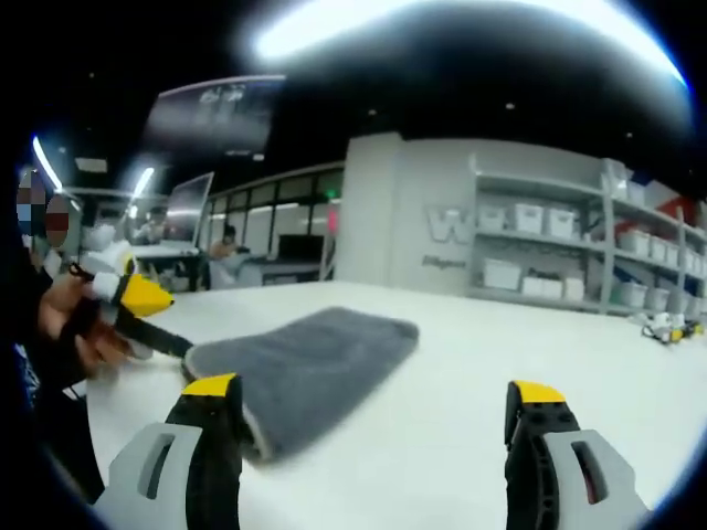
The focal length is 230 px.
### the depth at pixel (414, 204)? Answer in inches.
104.2 in.

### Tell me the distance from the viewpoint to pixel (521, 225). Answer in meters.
1.715 m.

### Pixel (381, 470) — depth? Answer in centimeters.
12.1 cm.

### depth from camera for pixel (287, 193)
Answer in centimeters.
416.8 cm.

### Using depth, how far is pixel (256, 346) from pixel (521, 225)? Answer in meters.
2.153 m.

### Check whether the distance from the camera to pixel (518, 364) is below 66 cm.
Yes.

